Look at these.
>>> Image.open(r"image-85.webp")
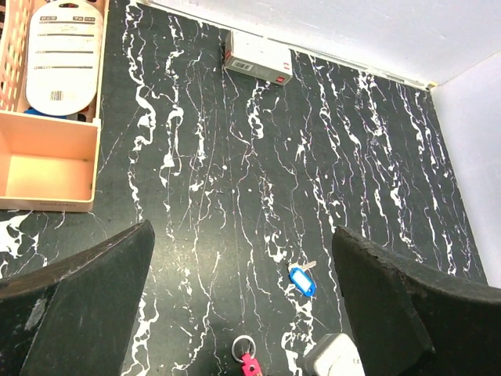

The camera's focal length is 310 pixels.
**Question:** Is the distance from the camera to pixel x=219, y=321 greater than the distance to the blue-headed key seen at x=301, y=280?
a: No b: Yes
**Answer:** a

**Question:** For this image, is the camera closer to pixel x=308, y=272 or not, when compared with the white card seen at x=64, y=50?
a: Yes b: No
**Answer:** b

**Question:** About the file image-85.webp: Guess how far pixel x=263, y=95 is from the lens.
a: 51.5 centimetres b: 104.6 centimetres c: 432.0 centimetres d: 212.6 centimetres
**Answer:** a

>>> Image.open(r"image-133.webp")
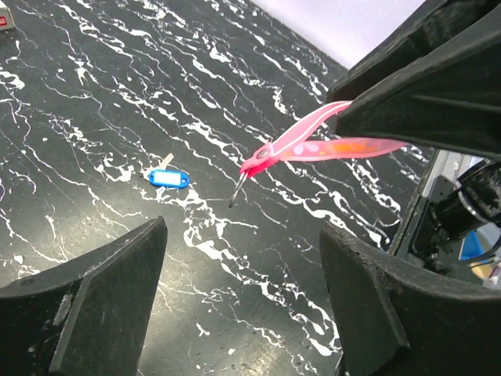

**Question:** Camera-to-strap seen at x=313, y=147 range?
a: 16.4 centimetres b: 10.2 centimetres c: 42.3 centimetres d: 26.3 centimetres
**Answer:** a

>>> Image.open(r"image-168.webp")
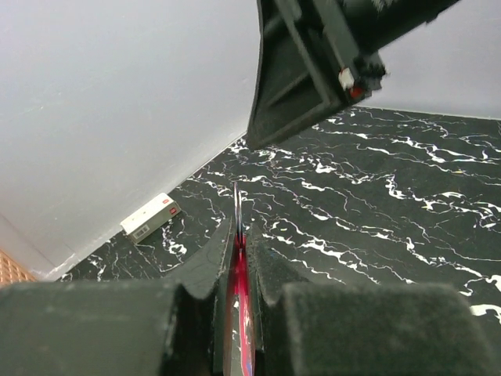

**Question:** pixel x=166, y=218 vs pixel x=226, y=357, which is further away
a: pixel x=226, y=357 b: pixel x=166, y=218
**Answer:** b

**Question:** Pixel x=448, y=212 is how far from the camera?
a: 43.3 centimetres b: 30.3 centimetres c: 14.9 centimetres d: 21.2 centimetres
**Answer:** a

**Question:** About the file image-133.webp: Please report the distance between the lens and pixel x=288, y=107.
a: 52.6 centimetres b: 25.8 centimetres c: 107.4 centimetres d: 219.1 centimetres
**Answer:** a

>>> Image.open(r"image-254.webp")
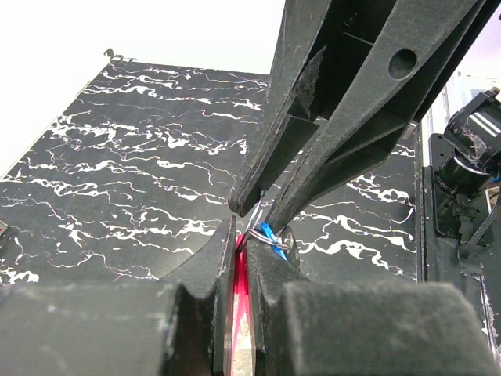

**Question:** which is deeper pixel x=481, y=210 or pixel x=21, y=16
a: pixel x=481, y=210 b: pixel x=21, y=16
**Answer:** b

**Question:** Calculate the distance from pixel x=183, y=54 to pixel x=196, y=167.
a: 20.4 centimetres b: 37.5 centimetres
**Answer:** b

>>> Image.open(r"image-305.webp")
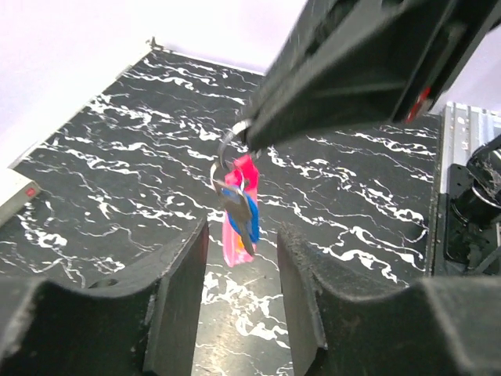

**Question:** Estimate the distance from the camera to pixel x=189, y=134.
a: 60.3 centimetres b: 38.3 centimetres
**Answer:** a

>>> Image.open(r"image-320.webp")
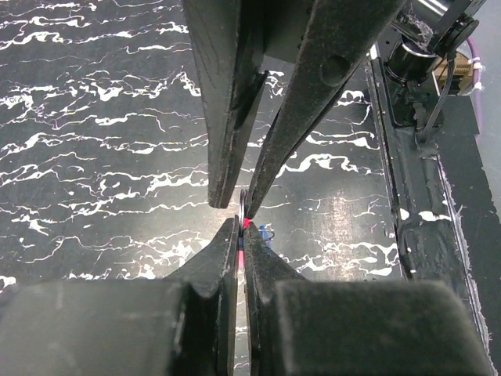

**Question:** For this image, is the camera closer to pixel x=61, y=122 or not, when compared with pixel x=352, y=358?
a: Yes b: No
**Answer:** b

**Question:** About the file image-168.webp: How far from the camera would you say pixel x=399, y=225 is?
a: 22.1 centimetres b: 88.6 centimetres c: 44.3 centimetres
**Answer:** c

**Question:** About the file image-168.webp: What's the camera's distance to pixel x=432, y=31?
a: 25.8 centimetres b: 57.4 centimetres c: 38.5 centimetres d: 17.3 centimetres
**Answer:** b

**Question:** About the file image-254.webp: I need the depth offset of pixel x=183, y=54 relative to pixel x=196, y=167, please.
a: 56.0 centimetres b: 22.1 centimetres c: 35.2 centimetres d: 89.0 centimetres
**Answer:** b

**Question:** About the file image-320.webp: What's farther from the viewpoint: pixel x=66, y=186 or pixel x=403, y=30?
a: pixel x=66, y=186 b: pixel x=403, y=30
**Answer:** a

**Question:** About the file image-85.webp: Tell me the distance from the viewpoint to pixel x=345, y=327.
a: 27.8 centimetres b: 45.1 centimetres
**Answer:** b

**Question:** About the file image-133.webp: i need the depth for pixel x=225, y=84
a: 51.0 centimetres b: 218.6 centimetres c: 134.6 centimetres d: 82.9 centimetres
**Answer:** a

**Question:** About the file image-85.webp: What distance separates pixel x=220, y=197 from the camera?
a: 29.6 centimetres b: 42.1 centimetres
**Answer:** b

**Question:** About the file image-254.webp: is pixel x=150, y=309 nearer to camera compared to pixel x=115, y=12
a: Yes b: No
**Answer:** a

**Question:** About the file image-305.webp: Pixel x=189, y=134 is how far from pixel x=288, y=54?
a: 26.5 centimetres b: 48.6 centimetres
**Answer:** b

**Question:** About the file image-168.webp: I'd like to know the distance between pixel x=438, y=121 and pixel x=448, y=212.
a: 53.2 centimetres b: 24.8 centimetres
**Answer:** b

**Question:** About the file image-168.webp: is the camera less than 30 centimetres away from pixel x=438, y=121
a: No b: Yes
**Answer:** a

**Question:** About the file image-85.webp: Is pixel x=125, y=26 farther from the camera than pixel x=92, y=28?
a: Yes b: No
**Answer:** a

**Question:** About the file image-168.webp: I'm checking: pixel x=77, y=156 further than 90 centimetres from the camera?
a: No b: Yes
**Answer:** a

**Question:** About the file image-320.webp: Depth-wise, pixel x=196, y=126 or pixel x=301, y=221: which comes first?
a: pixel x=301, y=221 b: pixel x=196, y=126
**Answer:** a

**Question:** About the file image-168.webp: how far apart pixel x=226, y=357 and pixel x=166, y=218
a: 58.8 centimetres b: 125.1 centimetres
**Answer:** a

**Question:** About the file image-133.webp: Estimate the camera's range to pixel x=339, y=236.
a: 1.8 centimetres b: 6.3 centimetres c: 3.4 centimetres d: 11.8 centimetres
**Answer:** d

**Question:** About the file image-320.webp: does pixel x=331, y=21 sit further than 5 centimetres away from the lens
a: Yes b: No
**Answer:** a

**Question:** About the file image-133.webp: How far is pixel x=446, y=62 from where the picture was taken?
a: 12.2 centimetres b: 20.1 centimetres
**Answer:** a

